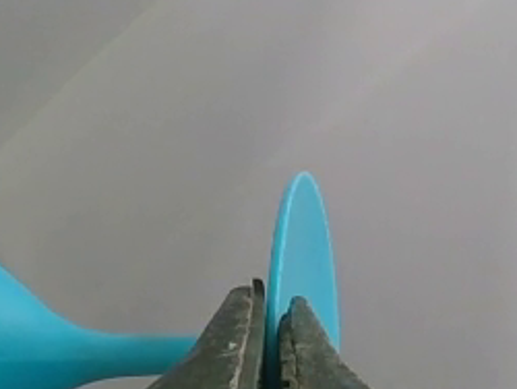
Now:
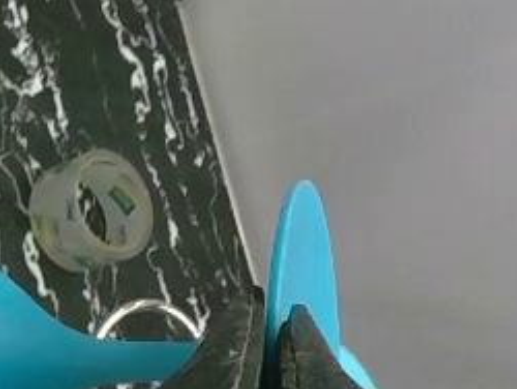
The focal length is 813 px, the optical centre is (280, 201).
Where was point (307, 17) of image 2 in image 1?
[81, 209]
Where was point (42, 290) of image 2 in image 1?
out of view
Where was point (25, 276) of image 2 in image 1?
out of view
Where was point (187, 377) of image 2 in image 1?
on the gripper
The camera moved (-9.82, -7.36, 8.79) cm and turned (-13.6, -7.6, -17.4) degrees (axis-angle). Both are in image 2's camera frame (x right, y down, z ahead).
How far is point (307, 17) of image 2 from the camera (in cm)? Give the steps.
Same point in image 1: (81, 209)
Lens distortion: small
With the camera's turn undone = (81, 209) rotated by (13.6, 7.6, 17.4) degrees = (223, -28)
Parallax in x = 223 − 307 = -84 px
Pixels from centre = 223 − 280 = -57 px
Depth = (focal length × move right − pixels from centre × move ahead) / parallax = (813 × (-9.82) − (-57) × 8.79) / (-84) = (-7983.66 − (-501.03)) / (-84) = -7482.63 / (-84) = 89.1 cm
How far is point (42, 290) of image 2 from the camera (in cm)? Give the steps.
Same point in image 1: out of view, so can't triangulate
Depth by eye ≈ 64.5 cm
